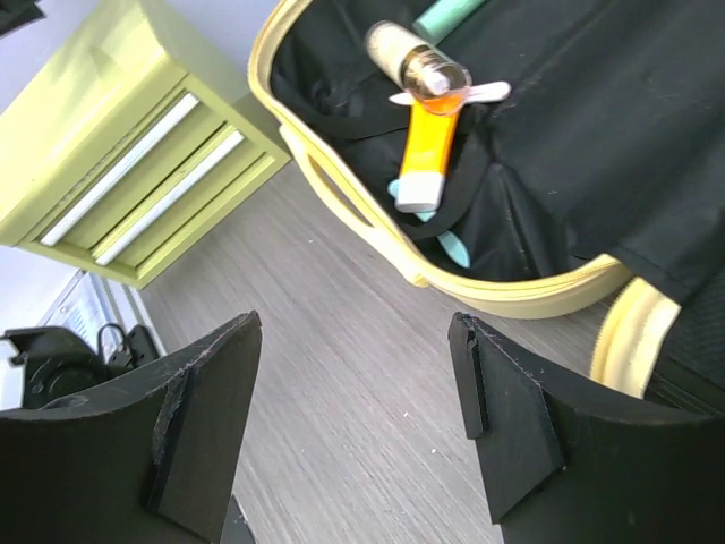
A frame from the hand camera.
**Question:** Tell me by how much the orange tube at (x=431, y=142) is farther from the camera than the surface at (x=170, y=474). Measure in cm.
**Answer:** 27.3

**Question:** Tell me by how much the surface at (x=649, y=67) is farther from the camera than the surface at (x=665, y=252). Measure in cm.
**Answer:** 12.7

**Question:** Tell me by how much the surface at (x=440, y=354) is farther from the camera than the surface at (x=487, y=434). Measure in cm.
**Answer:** 23.4

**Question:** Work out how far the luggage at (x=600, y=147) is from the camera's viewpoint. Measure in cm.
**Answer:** 31.8

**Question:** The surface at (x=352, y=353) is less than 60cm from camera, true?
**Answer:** Yes.

